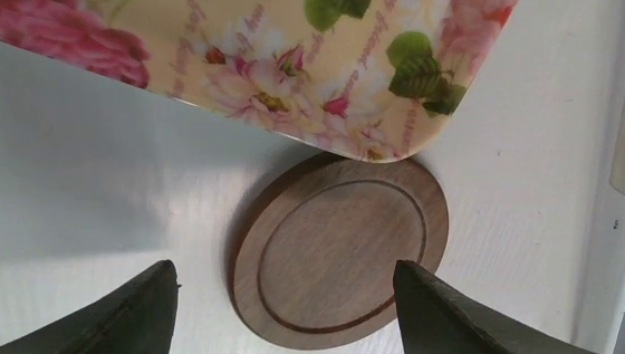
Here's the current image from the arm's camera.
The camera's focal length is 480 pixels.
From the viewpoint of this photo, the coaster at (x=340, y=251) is 17.8 centimeters away.
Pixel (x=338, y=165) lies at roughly 16.0 centimeters from the camera.
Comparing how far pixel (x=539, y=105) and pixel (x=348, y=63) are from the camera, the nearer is pixel (x=348, y=63).
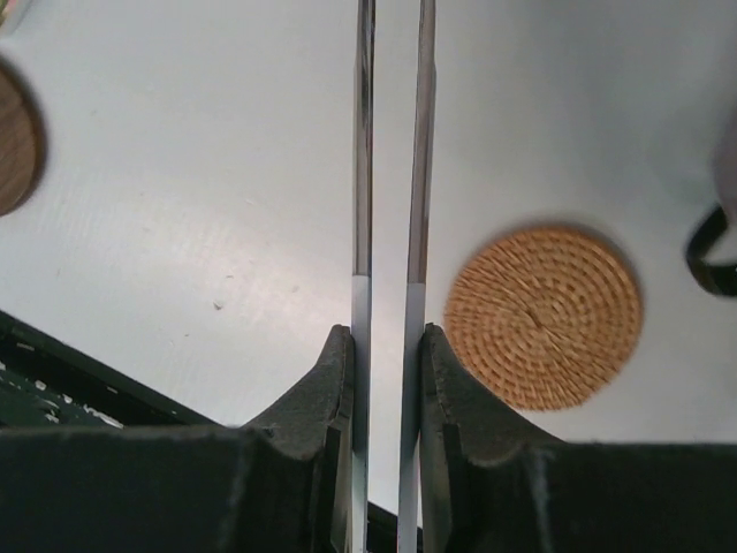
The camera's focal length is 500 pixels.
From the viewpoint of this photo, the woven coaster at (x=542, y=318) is 24.6 centimeters away.
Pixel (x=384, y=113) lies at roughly 23.8 centimeters from the camera.
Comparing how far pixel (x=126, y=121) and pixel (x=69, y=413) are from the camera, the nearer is pixel (x=126, y=121).
